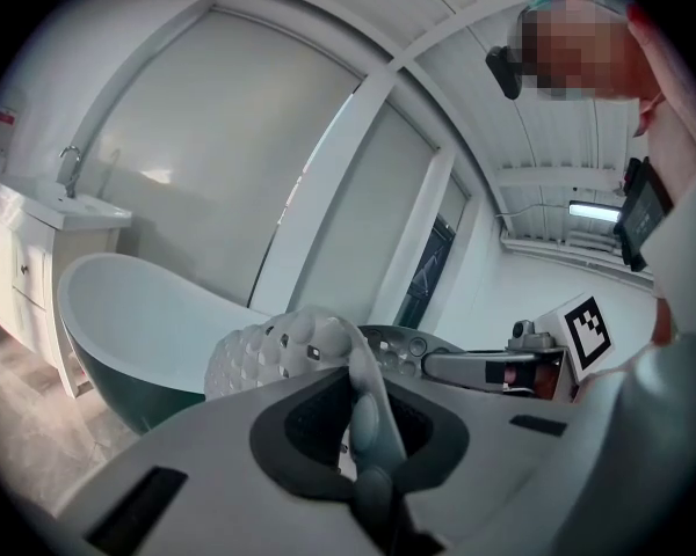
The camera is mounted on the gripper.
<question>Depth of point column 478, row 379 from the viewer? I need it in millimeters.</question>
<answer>Close to 115 mm.</answer>
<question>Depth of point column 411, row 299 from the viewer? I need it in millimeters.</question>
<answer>Close to 2078 mm.</answer>
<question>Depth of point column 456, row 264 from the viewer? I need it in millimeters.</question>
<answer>Close to 1902 mm.</answer>
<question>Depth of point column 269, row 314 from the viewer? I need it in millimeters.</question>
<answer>Close to 1023 mm.</answer>
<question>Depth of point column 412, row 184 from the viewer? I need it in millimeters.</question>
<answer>Close to 1495 mm.</answer>
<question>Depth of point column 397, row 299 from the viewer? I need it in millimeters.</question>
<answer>Close to 1450 mm.</answer>
